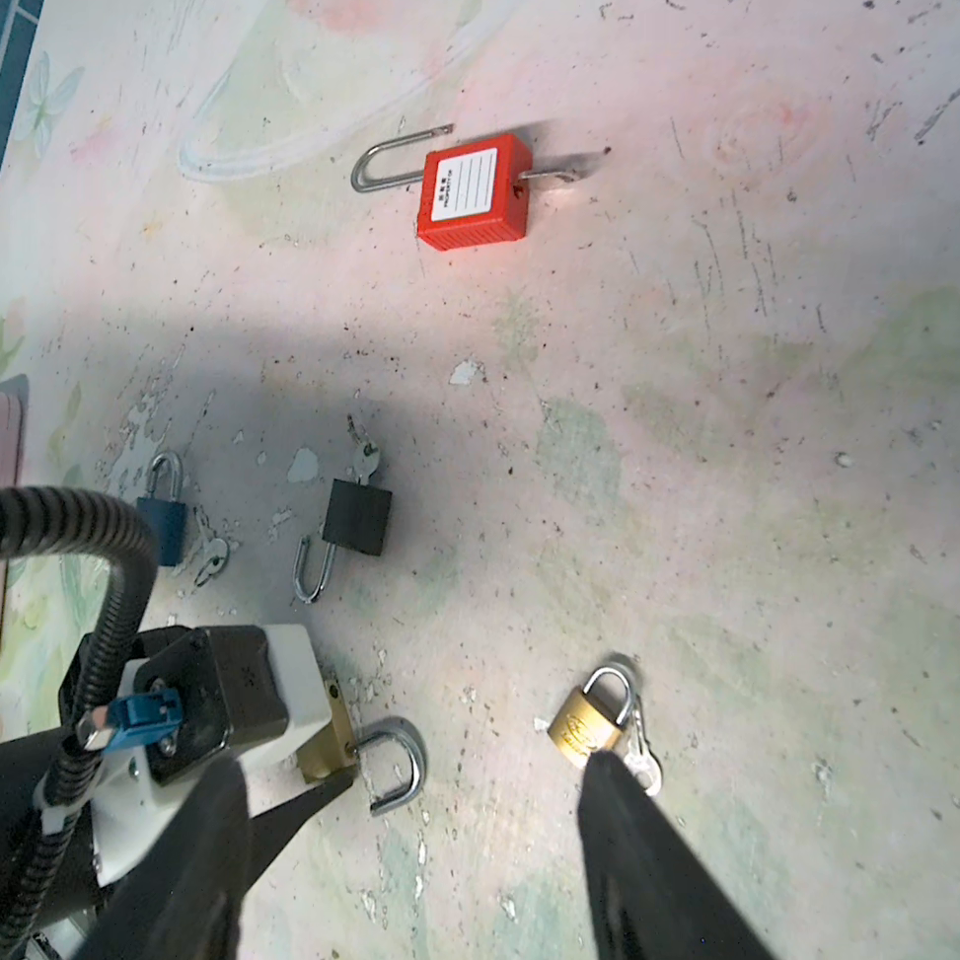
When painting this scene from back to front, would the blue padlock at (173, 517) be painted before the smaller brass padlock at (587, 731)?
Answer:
yes
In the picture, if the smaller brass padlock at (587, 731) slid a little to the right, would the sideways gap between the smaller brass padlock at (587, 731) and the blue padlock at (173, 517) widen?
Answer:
yes
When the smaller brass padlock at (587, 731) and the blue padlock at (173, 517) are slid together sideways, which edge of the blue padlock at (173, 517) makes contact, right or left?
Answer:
right
